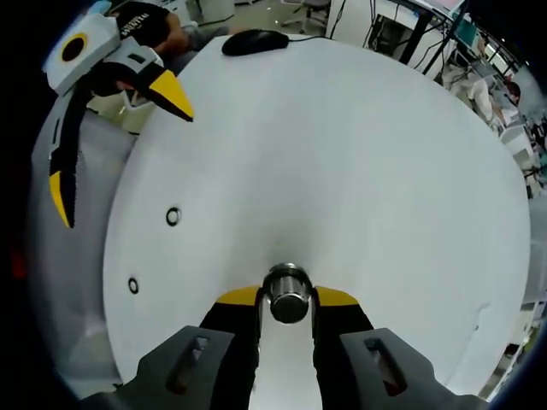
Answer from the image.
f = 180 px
Input: Okay, how far behind the large washer @ 173,217 does the spot at pixel 331,79 sit? A rough figure will do. Spell it out.
Output: three centimetres
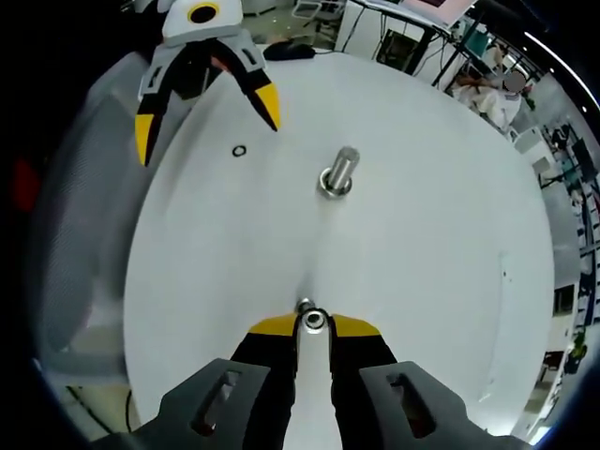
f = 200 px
Input: Okay, how far behind the small washer @ 312,321 does the spot at pixel 444,145 sit? A rough figure will do. Spell it out.
Output: fifteen centimetres
